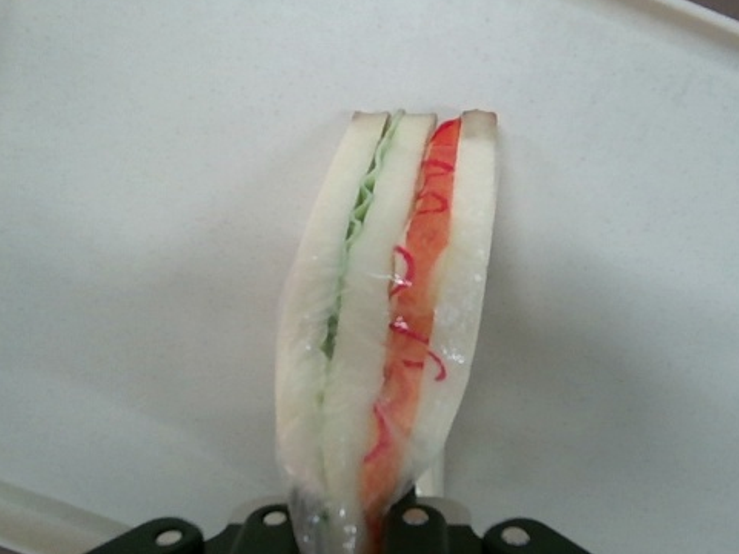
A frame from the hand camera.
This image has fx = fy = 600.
Of the spot at <329, 215> and the spot at <5, 212>, the camera is closer to the spot at <329, 215>.
In camera coordinates, the spot at <66, 458> has a depth of 9.4 in.
The scene depth at the spot at <237, 329> is 8.6 in.
The estimated depth of the spot at <550, 458> from the camera is 8.5 in.
The spot at <604, 493> sits 8.5 in from the camera.
The spot at <661, 359> is at a depth of 8.0 in.
